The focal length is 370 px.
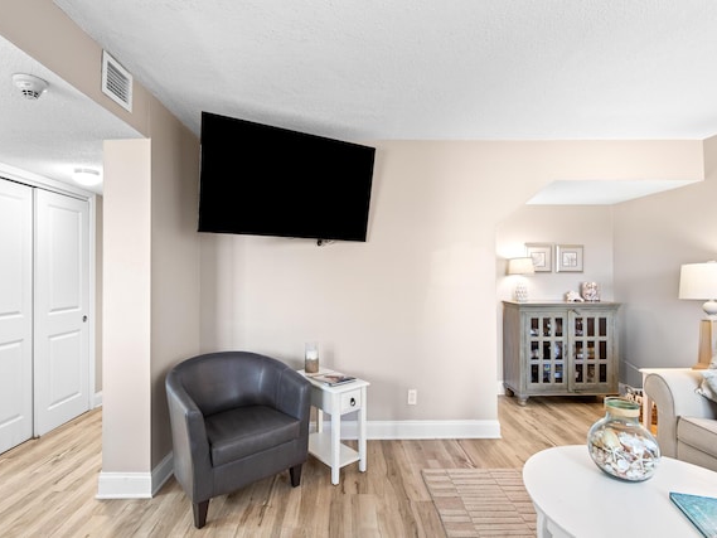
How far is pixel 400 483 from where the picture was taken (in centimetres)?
228

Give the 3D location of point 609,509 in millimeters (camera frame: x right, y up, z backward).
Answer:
(863, -828, -1259)

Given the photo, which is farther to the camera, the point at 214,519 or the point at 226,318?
the point at 226,318

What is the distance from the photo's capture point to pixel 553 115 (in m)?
2.45

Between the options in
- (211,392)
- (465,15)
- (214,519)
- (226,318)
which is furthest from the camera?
(226,318)

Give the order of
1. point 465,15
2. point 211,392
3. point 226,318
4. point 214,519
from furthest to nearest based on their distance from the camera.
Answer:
point 226,318, point 211,392, point 214,519, point 465,15

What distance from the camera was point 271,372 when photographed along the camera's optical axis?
2.46 meters

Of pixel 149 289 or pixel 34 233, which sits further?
pixel 34 233

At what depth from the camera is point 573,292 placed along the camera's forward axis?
3807 mm

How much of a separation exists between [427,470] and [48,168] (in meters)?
3.37

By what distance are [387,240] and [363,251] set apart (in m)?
0.21

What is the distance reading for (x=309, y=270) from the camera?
2938 millimetres

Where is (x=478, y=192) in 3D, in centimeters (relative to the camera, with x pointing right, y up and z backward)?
(96, 62, -296)

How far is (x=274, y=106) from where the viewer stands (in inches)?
92.9

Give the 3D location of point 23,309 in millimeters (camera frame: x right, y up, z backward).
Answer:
(-2503, -302, -2806)

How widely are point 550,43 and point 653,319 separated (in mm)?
2925

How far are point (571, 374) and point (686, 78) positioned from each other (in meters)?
2.53

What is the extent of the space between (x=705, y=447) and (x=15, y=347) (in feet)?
14.4

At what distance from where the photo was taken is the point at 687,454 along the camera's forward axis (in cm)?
199

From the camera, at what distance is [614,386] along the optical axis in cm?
347

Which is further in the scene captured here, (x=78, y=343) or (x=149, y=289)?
(x=78, y=343)

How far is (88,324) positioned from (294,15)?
10.9 ft

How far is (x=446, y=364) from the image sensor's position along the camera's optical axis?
293 centimetres
